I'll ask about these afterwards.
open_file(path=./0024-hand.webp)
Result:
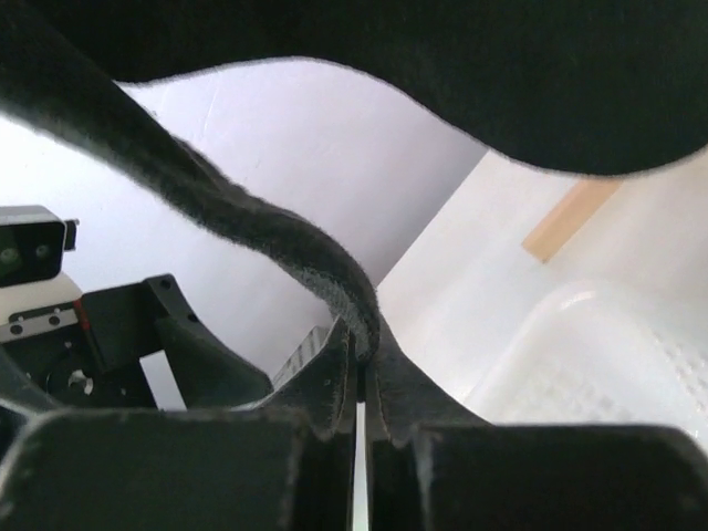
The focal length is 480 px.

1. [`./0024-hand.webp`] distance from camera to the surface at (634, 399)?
Approximately 9.5 inches.
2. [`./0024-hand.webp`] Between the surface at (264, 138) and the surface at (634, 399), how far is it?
Approximately 19.1 inches.
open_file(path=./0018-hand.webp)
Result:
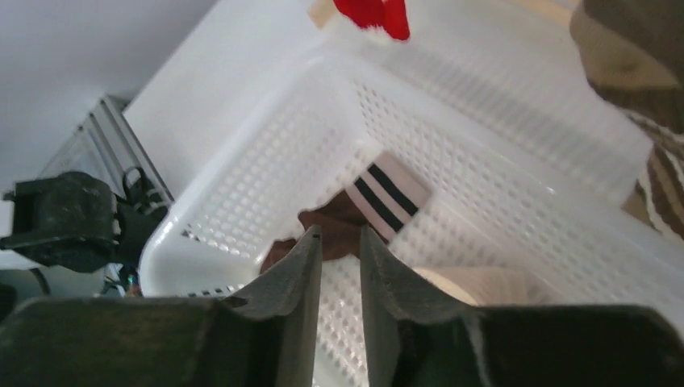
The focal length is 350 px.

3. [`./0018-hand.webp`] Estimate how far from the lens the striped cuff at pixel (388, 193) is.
Approximately 13.0 inches.
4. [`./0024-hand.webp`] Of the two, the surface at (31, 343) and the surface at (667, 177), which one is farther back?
The surface at (667, 177).
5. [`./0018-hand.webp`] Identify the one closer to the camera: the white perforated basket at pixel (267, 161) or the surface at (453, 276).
The surface at (453, 276).
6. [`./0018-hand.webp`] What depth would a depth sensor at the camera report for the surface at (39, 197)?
Approximately 12.6 inches.
